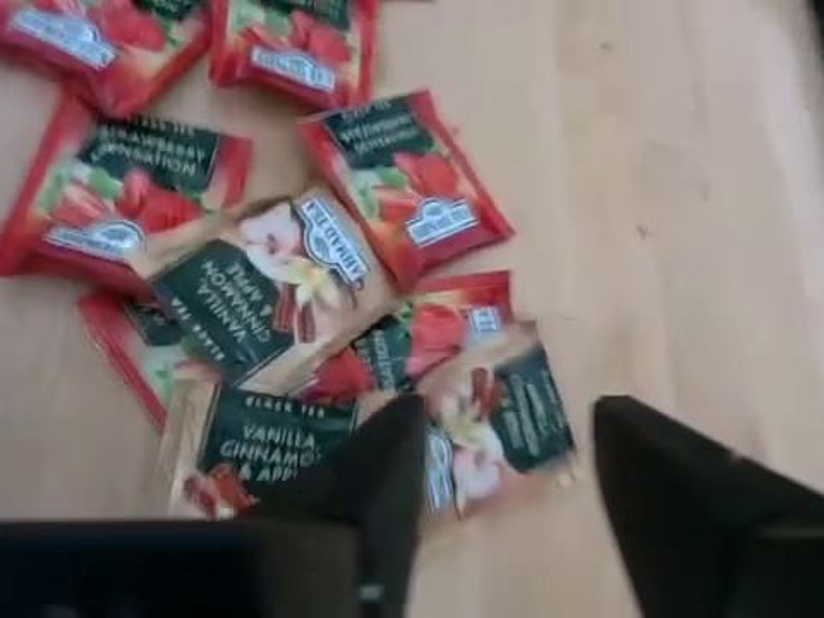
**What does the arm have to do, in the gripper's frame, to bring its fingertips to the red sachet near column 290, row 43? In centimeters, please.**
left by 7.7 cm; up by 7.8 cm; forward by 14.8 cm

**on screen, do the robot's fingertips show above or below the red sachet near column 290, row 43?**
below

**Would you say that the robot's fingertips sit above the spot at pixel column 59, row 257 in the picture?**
no

